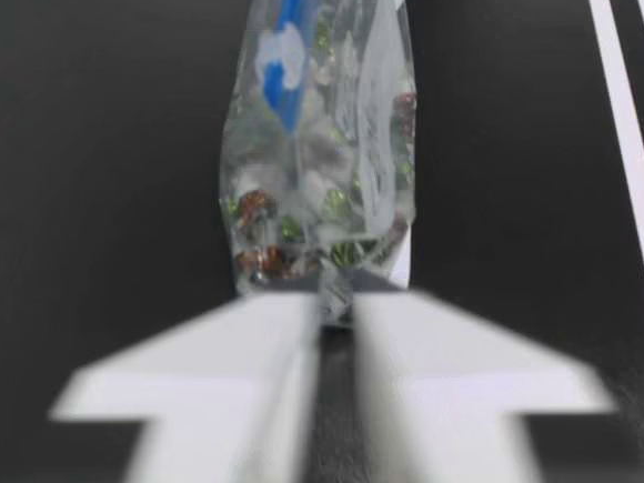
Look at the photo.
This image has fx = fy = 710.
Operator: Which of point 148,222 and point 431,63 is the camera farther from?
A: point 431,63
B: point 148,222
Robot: A
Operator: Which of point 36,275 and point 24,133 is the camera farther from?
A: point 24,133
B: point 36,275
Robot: A
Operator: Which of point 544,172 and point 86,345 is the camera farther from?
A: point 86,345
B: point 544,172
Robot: B
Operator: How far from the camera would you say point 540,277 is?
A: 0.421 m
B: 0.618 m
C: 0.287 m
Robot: C
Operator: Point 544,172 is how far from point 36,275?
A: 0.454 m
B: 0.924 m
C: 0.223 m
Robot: C
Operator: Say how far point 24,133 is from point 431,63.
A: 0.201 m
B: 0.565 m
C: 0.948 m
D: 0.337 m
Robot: A
